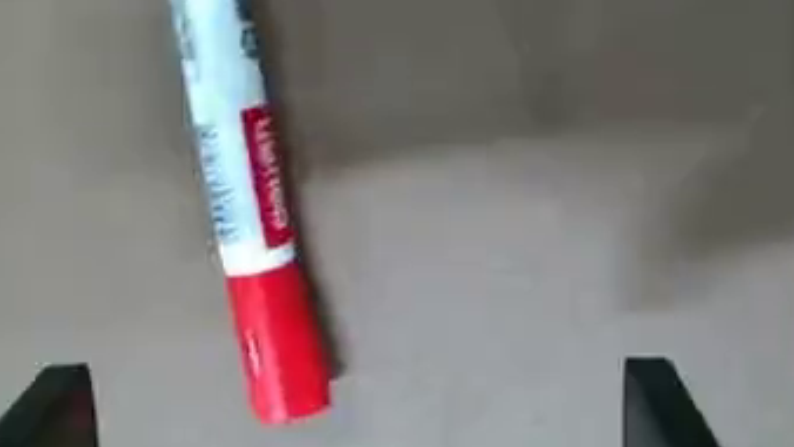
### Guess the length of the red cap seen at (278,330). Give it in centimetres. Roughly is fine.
3cm.

